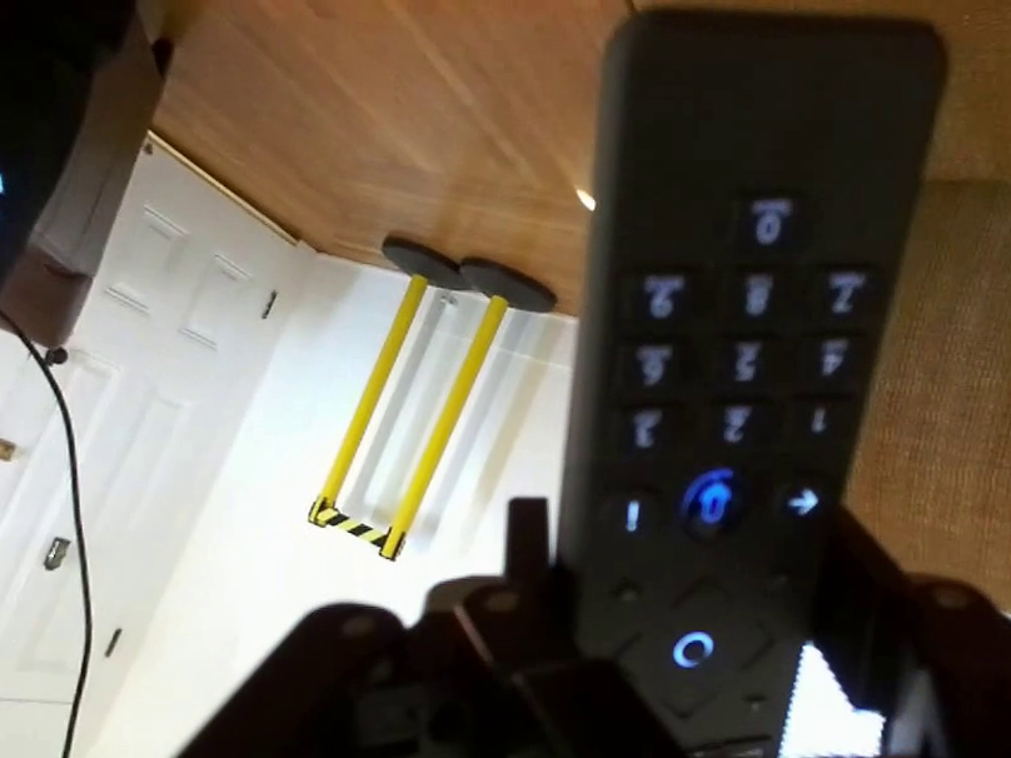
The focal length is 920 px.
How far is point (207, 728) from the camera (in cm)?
9.8
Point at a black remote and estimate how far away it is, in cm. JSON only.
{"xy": [768, 110], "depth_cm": 11.6}
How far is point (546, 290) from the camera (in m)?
2.90
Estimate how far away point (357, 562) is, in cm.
313.1
